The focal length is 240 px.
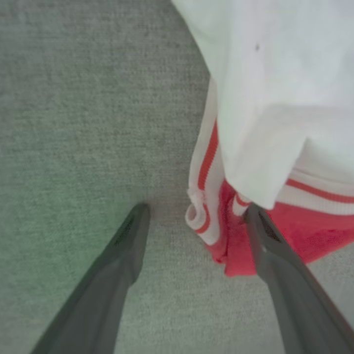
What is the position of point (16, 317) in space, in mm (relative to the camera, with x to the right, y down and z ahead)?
(-79, 69, 124)

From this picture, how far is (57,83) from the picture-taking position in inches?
3.34

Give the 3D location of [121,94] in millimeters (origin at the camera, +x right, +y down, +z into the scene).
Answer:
(-20, -29, 87)

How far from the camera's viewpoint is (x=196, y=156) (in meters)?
0.097

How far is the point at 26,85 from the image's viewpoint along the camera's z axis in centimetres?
8.4

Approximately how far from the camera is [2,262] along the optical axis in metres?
0.110

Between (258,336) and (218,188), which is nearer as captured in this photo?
(218,188)

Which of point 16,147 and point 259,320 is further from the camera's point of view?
point 259,320

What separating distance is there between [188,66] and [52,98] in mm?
49

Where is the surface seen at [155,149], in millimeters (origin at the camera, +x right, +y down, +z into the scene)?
(-8, -11, 95)

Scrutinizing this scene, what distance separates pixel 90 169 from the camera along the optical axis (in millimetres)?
96

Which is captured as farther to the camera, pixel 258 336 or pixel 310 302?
pixel 258 336

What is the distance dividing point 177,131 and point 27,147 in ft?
0.180

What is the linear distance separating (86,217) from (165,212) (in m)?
0.033

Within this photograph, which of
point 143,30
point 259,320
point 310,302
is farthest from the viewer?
point 259,320

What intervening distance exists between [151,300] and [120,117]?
9.3 centimetres

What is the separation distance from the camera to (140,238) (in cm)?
8.8

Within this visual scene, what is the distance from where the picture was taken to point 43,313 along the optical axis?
0.408 ft

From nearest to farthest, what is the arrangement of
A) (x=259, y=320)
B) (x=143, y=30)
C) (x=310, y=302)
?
(x=310, y=302) → (x=143, y=30) → (x=259, y=320)

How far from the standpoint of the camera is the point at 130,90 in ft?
0.285

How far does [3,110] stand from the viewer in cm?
8.7

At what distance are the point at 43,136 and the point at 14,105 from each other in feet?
0.045

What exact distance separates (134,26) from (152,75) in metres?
0.016
